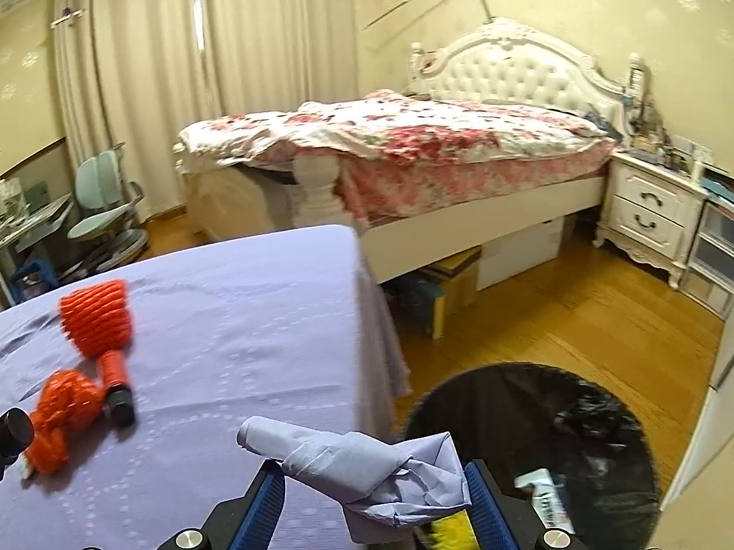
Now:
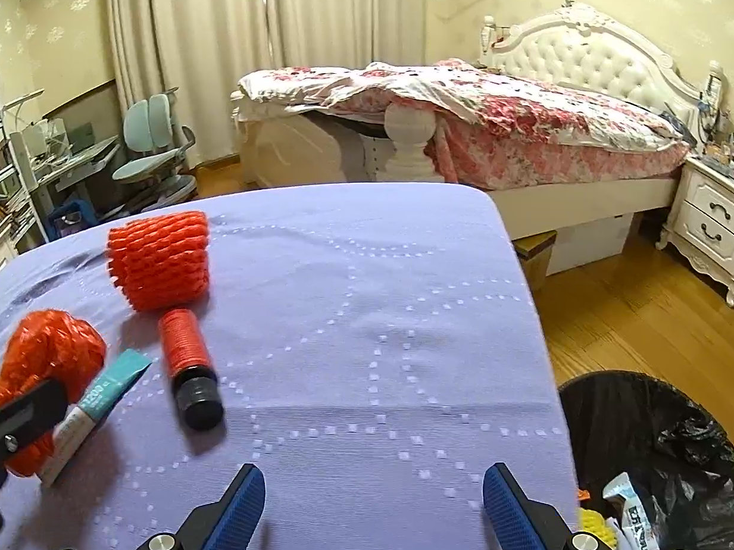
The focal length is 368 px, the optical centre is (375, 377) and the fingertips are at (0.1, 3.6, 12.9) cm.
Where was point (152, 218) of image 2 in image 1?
[88, 287]
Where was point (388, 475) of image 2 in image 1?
[221, 444]
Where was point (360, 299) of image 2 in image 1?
[228, 331]
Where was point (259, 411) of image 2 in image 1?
[155, 412]
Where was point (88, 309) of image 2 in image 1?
[51, 360]
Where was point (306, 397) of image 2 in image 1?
[182, 400]
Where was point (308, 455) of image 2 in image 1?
[177, 435]
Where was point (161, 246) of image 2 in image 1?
[95, 308]
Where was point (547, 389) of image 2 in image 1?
[343, 375]
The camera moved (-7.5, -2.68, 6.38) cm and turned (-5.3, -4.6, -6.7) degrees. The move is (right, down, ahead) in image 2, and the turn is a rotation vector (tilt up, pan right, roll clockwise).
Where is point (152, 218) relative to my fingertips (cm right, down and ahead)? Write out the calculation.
In image 1: (88, 287)
Lens distortion: too large to triangulate
Depth by eye ≈ 17.8 cm
Right of the camera ≈ -13.6 cm
Down from the camera ≈ -9.6 cm
Offset = (right, down, depth) - fingertips = (-13.6, -9.6, 17.8) - (0.1, 3.6, 12.9) = (-13.7, -13.2, 4.9) cm
Between the fingers? no
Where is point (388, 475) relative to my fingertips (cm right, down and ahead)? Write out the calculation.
In image 1: (221, 444)
Lens distortion: too large to triangulate
Depth by eye ≈ 13.0 cm
Right of the camera = (x - centre x) × depth / focal length = (388 - 375) × 13.0 / 368 = 0.5 cm
Down from the camera = (y - centre y) × depth / focal length = (475 - 377) × 13.0 / 368 = 3.5 cm
Offset = (right, down, depth) - fingertips = (0.5, 3.5, 13.0) - (0.1, 3.6, 12.9) = (0.4, -0.1, 0.1) cm
Between the fingers? yes
